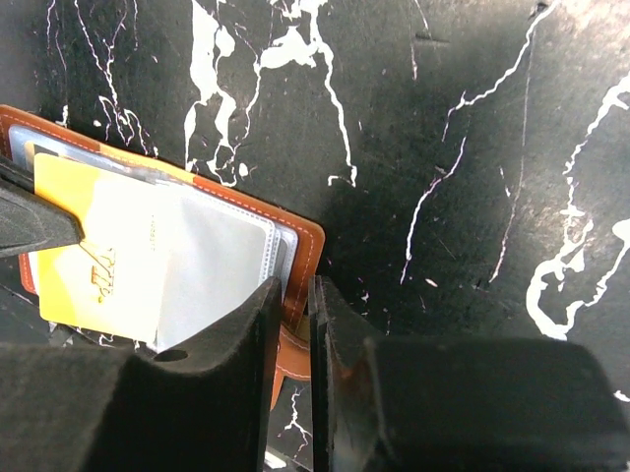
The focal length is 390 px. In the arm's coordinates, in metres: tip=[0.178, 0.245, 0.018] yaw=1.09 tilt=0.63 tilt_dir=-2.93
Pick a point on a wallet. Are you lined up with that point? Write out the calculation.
Wallet: at (283, 243)
Spot straight below the gripper: (295, 282)
Error right in the picture ≈ -0.003 m
Error up in the picture ≈ 0.017 m
Picture right, in the arm's axes = (cos(yaw), sin(yaw)) = (cos(1.09), sin(1.09)) = (0.462, 0.887)
Picture up, in the arm's axes = (-sin(yaw), cos(yaw)) = (-0.887, 0.462)
Move = error right × picture right + error up × picture up = -0.003 × (0.462, 0.887) + 0.017 × (-0.887, 0.462) = (-0.016, 0.005) m
Target = tip + move = (0.178, 0.245) + (-0.016, 0.005) = (0.162, 0.250) m
Length of the move = √((-0.016)² + 0.005²) = 0.017 m
Lined up (within 0.02 m)? 0.017 < 0.02, so yes
